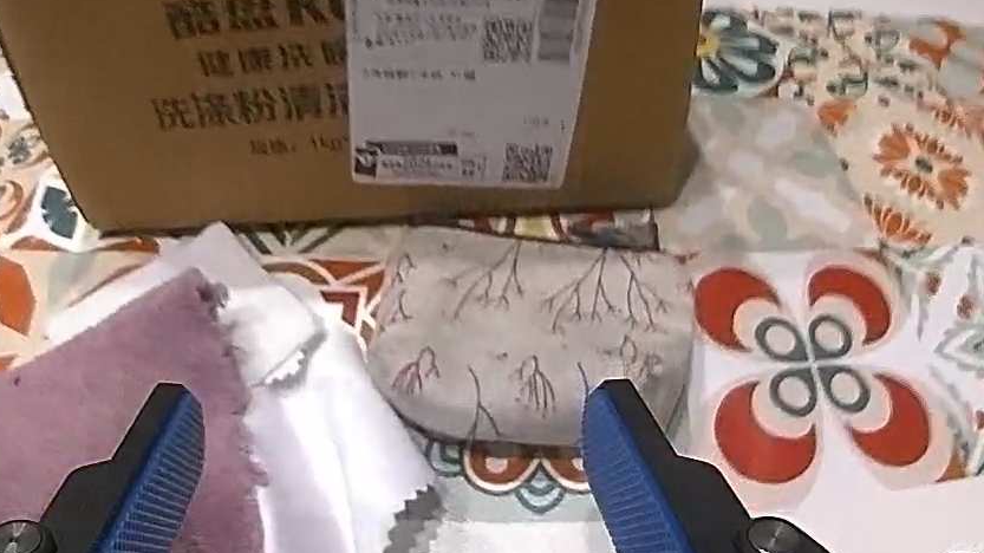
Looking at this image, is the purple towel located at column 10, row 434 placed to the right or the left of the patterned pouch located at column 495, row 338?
left
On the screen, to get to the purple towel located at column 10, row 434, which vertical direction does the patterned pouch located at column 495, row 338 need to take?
down
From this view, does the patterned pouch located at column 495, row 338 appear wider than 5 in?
no
